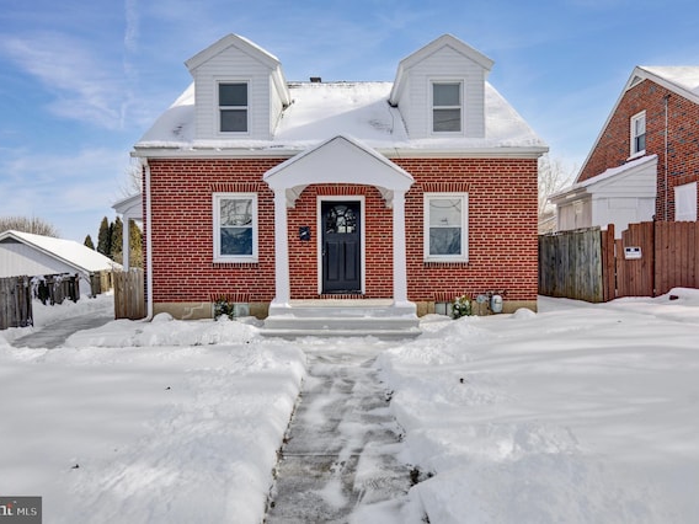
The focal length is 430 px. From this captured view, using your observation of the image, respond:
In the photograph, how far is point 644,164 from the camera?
46.4 feet

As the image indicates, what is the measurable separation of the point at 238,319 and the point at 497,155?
6.91m

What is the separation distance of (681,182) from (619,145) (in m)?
4.11

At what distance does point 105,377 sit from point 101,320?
6.99 meters

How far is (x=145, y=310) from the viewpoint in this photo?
32.5 ft

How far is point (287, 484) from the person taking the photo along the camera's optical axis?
302 centimetres

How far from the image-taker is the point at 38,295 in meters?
13.1

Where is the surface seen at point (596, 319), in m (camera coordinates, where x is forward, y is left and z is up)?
(7.46, -4.33, -1.00)

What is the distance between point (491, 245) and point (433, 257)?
4.45 feet

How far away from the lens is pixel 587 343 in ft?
18.0

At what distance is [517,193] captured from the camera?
973 centimetres

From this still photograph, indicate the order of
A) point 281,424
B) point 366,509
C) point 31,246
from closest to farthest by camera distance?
point 366,509 < point 281,424 < point 31,246

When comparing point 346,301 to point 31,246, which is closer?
point 346,301

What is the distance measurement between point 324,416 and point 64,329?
8.38m

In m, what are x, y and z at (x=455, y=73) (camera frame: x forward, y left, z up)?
(10.04, -2.51, 4.46)

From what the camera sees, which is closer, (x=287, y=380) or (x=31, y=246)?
(x=287, y=380)

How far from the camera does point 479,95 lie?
32.7 feet

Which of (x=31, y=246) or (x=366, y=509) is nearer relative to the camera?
(x=366, y=509)

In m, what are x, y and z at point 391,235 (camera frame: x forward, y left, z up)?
(9.97, -0.99, 0.62)

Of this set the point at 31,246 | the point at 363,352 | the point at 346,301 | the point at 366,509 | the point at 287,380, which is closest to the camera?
the point at 366,509

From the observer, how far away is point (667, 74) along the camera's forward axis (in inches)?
571

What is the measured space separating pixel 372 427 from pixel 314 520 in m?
1.41

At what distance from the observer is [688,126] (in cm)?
1305
